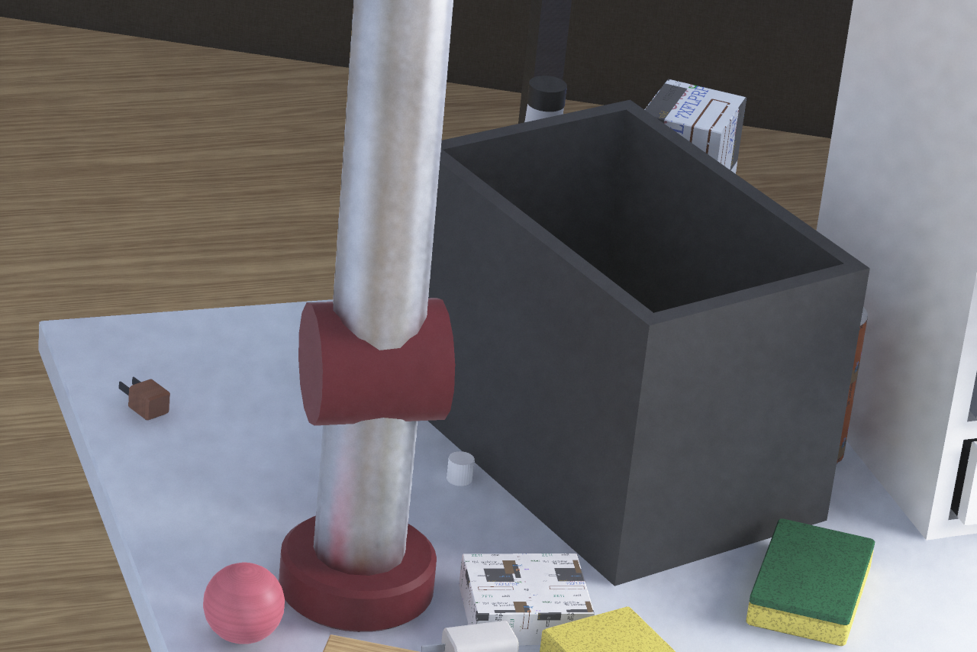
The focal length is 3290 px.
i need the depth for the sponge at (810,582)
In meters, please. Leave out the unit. 2.38
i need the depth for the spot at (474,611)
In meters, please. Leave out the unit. 2.32
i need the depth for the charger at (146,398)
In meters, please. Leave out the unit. 2.53
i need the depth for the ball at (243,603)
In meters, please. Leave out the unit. 2.26
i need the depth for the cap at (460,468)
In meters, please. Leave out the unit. 2.49
